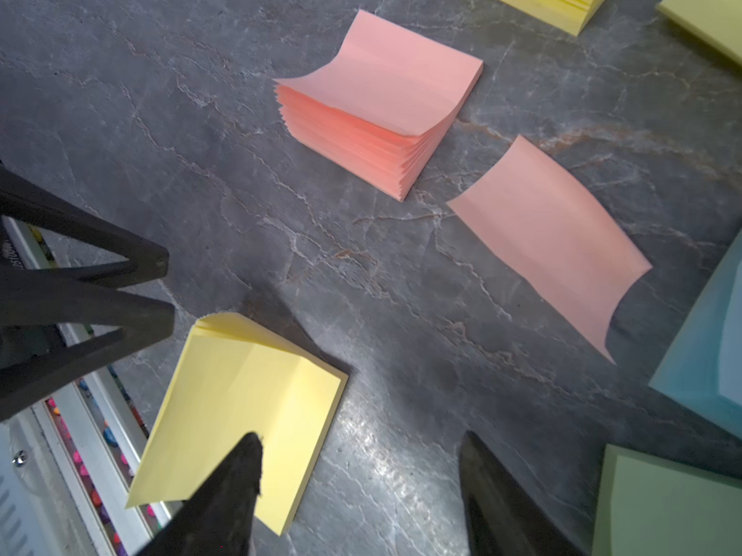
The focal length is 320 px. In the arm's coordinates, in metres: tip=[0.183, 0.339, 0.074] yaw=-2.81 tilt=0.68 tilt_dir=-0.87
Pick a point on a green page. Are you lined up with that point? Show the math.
Green page: pixel (678, 513)
Where the gripper would land, going straight down: (394, 406)
Gap right in the picture ≈ 0.106 m
Gap up in the picture ≈ -0.027 m
Picture right, in the arm's axes = (cos(yaw), sin(yaw)) = (cos(-2.81), sin(-2.81)) = (-0.946, -0.326)
Picture up, in the arm's axes = (-sin(yaw), cos(yaw)) = (0.326, -0.946)
Move = gap right * picture right + gap up * picture up = 0.106 * (-0.946, -0.326) + (-0.027) * (0.326, -0.946) = (-0.109, -0.009) m
New position = tip + move = (0.183, 0.339) + (-0.109, -0.009) = (0.074, 0.330) m
Length of the move = sqrt((-0.109)^2 + (-0.009)^2) = 0.109 m
Lined up (within 0.02 m)? 0.109 >= 0.02, so no
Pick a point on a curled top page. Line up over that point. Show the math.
Curled top page: pixel (530, 212)
Where the gripper would land, going straight down: (394, 406)
Gap right in the picture ≈ 0.065 m
Gap up in the picture ≈ 0.085 m
Picture right, in the arm's axes = (cos(yaw), sin(yaw)) = (cos(-2.81), sin(-2.81)) = (-0.946, -0.326)
Picture up, in the arm's axes = (-sin(yaw), cos(yaw)) = (0.326, -0.946)
Move = gap right * picture right + gap up * picture up = 0.065 * (-0.946, -0.326) + 0.085 * (0.326, -0.946) = (-0.034, -0.102) m
New position = tip + move = (0.183, 0.339) + (-0.034, -0.102) = (0.149, 0.237) m
Length of the move = sqrt((-0.034)^2 + (-0.102)^2) = 0.108 m
Already lined up (within 0.02 m)? 0.108 >= 0.02, so no
